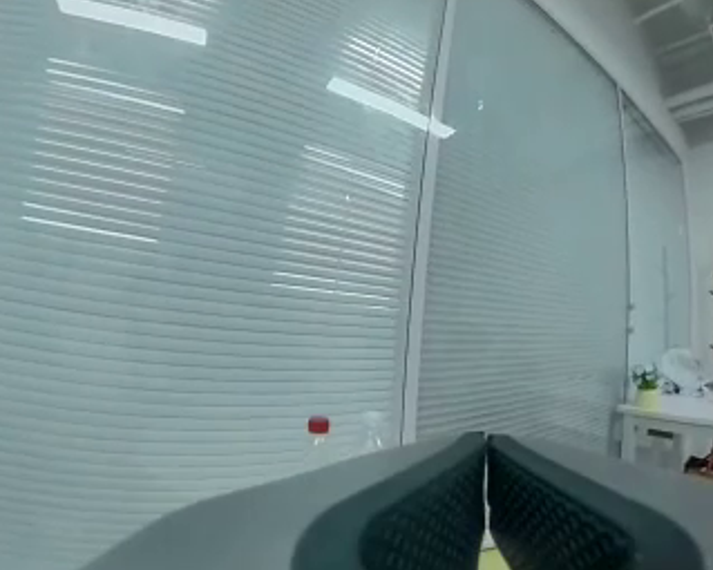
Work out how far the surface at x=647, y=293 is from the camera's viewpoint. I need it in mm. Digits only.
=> 1257
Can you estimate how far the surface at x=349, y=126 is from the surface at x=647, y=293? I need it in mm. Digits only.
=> 1594
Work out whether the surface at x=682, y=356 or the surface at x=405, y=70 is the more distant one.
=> surface at x=682, y=356
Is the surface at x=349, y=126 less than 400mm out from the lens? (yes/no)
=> No.
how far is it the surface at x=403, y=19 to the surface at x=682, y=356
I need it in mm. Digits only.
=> 1978
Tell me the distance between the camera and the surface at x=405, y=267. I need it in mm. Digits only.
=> 780
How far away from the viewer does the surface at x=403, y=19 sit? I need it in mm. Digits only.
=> 792
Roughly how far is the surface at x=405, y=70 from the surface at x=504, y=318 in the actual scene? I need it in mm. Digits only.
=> 733
